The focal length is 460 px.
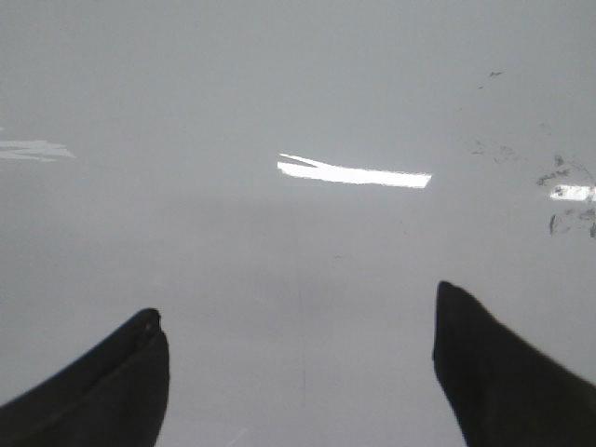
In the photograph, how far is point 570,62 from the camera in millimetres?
340

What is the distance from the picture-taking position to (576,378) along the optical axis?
0.079 metres

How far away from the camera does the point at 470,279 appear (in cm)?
34.4

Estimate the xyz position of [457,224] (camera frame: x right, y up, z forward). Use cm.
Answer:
(12.2, -0.9, 34.4)

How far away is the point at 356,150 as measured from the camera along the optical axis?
34.5cm

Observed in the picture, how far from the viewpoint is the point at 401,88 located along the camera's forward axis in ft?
1.125

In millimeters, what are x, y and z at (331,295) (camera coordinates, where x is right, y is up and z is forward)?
(28, -63, 348)

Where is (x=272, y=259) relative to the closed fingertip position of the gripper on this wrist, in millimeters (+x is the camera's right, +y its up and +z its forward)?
(-20, -4, 232)

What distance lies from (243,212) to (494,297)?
198mm

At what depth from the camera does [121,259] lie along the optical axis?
1.161ft

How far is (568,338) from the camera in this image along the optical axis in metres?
0.342

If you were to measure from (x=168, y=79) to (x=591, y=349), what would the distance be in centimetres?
37.4

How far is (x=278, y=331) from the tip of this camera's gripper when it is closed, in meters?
0.242

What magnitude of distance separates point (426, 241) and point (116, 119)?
0.824 feet

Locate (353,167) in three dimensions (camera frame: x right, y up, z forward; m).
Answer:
(0.044, 0.034, 0.345)

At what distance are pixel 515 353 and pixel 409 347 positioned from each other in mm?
273

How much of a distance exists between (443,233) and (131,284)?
0.789 ft

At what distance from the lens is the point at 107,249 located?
354mm

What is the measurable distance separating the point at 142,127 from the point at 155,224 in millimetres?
75

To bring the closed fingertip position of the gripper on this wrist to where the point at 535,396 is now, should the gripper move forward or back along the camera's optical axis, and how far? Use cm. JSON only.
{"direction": "back", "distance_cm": 4.4}

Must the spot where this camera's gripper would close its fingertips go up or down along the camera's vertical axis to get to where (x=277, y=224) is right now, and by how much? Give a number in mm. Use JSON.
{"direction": "up", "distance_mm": 23}

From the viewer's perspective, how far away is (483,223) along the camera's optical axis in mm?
344
